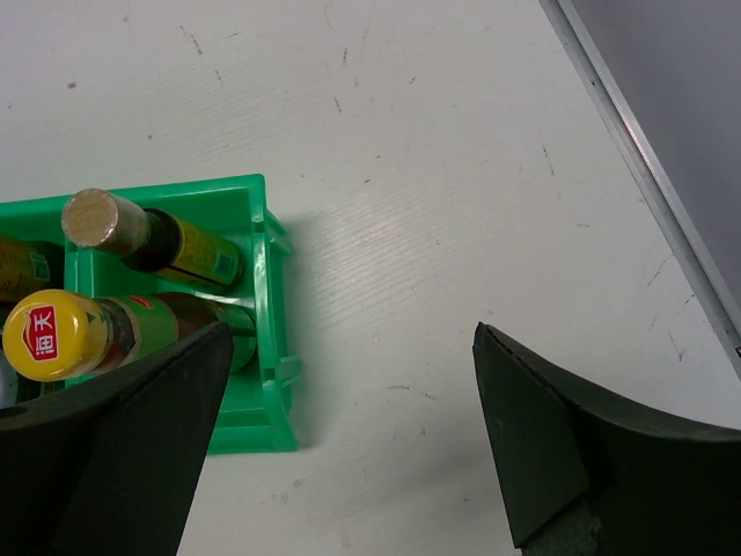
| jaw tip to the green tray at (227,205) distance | 18.6 cm |
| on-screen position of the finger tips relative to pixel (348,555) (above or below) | above |
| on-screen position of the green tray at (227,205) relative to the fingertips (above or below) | above |
